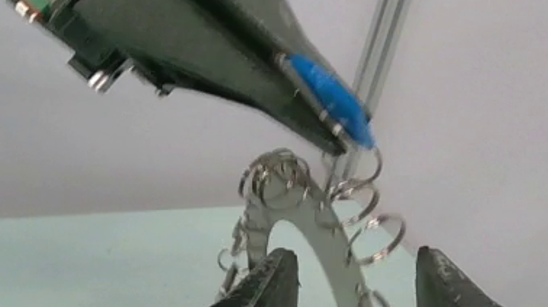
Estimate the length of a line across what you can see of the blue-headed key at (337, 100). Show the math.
Real size ≈ 3.2 cm
Edges: (294, 55), (373, 138)
Apparent size = √((373 - 294)² + (138 - 55)²) = 115 px
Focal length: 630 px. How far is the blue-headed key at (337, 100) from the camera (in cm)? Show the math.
Distance from the camera = focal length · real size / apparent size = 630 · 3.2 / 115 = 17.5 cm
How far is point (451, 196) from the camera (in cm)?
80.7
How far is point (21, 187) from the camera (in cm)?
73.3
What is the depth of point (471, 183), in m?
0.780
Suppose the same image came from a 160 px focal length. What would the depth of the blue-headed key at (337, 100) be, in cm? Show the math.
Distance from the camera = focal length · real size / apparent size = 160 · 3.2 / 115 = 4.5 cm
